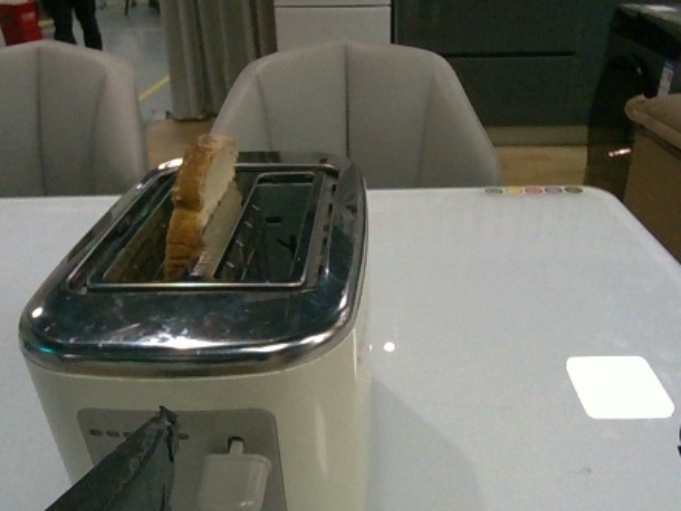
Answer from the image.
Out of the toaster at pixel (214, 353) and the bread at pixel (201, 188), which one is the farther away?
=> The bread lies farther out.
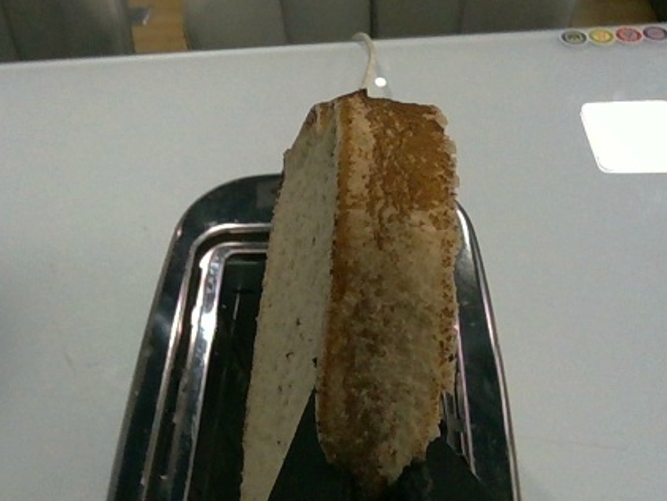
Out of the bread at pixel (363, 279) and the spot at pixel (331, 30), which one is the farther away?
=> The spot at pixel (331, 30) lies farther out.
